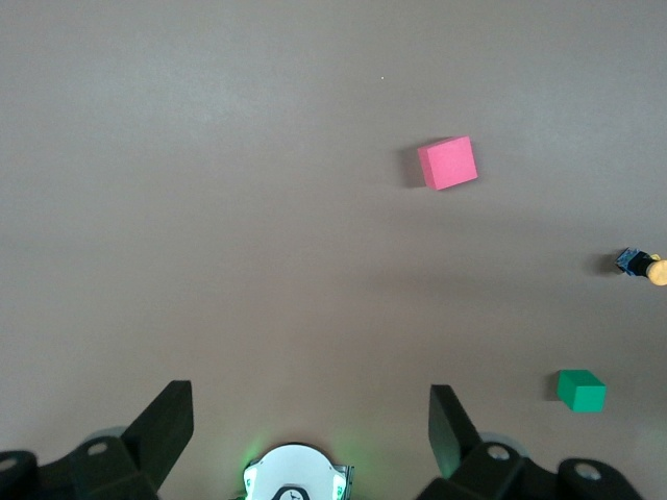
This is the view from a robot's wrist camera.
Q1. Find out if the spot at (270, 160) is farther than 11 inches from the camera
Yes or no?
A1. Yes

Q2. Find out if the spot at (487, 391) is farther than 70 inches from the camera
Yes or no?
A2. No

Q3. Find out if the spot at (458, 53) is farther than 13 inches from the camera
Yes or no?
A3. Yes

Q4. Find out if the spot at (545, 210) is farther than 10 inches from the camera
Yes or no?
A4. Yes

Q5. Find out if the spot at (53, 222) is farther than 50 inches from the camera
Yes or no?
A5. No

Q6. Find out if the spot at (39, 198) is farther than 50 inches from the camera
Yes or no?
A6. No

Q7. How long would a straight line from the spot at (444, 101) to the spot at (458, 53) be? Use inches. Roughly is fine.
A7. Taking depth into account, the spot at (444, 101) and the spot at (458, 53) are 3 inches apart.

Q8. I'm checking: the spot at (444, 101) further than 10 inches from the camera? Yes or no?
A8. Yes

